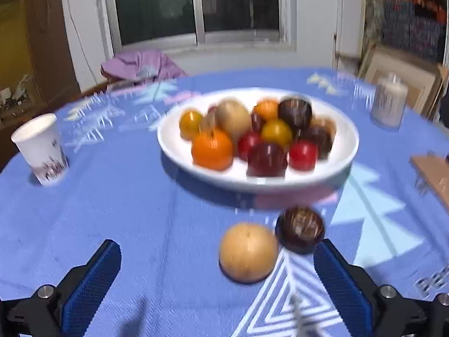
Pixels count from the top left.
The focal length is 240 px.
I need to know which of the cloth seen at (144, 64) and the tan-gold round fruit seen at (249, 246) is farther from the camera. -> cloth
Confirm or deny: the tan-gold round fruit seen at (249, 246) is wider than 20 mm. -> yes
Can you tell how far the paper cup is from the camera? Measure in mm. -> 232
